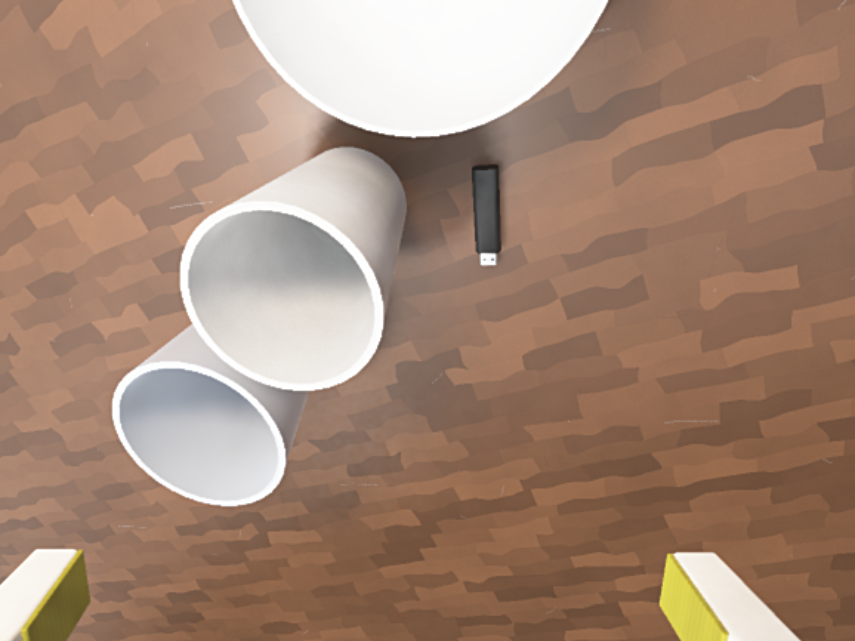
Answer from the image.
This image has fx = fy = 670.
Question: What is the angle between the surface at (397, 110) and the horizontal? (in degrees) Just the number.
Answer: 75

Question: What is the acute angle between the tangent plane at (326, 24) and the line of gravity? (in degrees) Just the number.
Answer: 39

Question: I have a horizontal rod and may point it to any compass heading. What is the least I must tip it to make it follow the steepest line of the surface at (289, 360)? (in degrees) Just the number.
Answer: 83

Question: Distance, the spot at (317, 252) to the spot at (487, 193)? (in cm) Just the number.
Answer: 9

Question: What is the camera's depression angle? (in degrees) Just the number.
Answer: 58

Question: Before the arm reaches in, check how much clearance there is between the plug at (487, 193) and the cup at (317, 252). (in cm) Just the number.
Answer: 3

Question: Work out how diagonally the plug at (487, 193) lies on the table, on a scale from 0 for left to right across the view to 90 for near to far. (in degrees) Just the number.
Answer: 85

